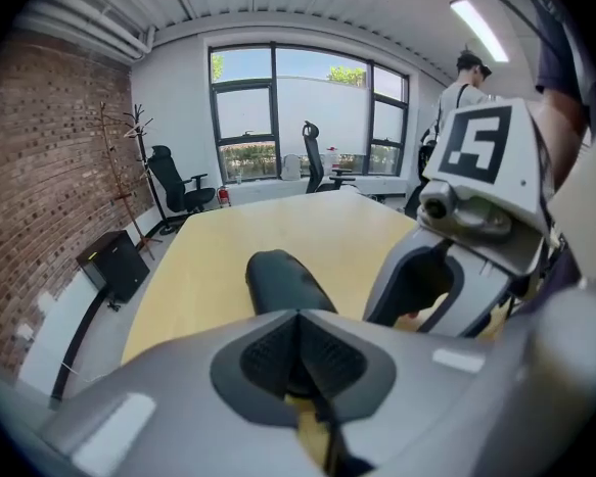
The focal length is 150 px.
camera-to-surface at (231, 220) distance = 0.39 metres
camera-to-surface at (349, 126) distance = 2.11 metres
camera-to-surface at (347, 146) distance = 2.29 metres
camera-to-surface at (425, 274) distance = 0.11 metres
